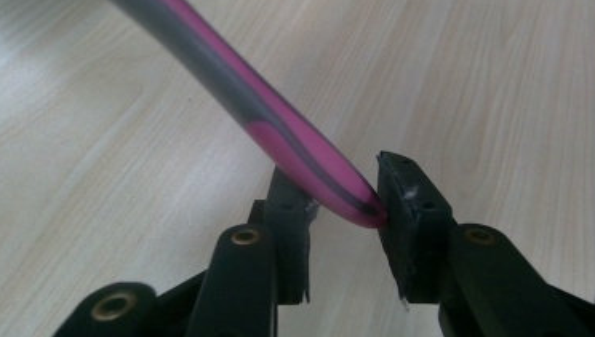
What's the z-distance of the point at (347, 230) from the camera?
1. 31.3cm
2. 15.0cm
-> 2. 15.0cm
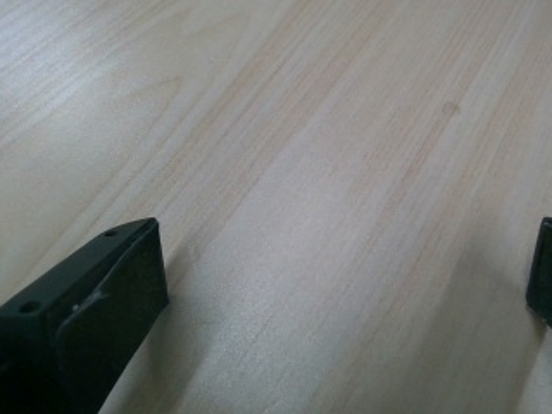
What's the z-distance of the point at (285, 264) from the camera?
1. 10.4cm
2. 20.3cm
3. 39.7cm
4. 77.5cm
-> 1. 10.4cm
